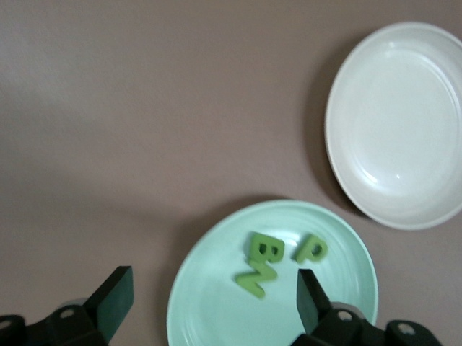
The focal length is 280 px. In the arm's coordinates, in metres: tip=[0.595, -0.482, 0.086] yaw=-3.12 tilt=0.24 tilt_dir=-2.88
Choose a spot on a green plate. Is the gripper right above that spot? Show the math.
Green plate: pixel (212, 311)
Where the gripper would land: (202, 250)
Offset right in the image ≈ 0.010 m
Offset up in the image ≈ -0.062 m
Image right, in the arm's axes = (cos(yaw), sin(yaw)) = (cos(-3.12), sin(-3.12)) = (-1.000, -0.022)
Image up, in the arm's axes = (-sin(yaw), cos(yaw)) = (0.022, -1.000)
Move = offset right · image right + offset up · image up = 0.010 · (-1.000, -0.022) + (-0.062) · (0.022, -1.000) = (-0.011, 0.062) m
New position = tip + move = (0.595, -0.482) + (-0.011, 0.062) = (0.584, -0.420) m
Distance to move = √((-0.011)² + 0.062²) = 0.063 m
Lined up (within 0.02 m)? 0.063 ≥ 0.02, so no
